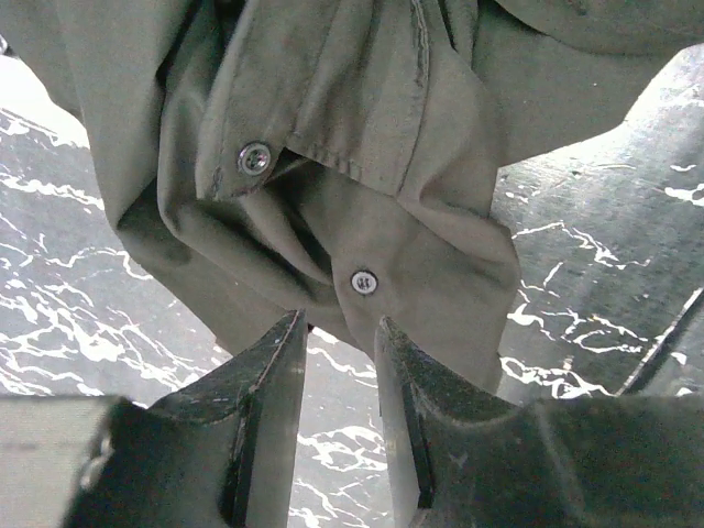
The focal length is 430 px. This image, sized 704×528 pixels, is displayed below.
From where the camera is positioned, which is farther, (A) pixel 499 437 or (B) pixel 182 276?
(B) pixel 182 276

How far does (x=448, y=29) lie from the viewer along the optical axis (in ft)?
0.564

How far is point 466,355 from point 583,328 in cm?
7.3

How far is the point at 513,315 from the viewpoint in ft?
0.843

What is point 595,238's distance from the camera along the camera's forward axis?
0.752ft

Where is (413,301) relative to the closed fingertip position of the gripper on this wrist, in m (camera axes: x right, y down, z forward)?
(0.037, -0.001, 0.069)

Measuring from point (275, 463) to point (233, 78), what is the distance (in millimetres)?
114

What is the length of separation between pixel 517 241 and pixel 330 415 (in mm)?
182

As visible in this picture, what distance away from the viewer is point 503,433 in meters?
0.038

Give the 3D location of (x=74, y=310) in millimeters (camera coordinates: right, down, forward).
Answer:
(-210, 34, 333)

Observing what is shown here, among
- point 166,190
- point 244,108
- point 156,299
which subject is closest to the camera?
point 244,108

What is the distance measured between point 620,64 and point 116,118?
208 millimetres

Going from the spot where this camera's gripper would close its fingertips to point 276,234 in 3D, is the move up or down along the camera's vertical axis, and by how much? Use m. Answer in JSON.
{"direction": "up", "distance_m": 0.033}

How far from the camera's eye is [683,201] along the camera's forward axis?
0.700 feet

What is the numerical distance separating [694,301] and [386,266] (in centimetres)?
17.3

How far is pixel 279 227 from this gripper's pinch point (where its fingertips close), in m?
0.063

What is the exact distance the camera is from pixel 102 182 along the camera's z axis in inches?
7.32

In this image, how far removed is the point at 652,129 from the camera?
204 mm

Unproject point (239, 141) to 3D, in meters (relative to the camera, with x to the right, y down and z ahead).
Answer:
(-0.035, -0.042, 0.144)

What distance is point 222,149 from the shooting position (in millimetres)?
140

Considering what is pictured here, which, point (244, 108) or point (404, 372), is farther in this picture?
point (244, 108)

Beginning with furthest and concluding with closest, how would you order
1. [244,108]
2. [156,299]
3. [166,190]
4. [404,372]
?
[156,299] > [166,190] > [244,108] > [404,372]

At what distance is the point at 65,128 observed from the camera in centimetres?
27.1

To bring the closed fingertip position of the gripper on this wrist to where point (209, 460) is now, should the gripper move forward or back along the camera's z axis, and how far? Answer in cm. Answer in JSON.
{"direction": "back", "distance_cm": 9.8}

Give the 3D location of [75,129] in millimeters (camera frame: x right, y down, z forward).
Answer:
(-170, -87, 269)

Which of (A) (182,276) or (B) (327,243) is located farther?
(A) (182,276)

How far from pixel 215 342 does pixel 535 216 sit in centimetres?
23.0
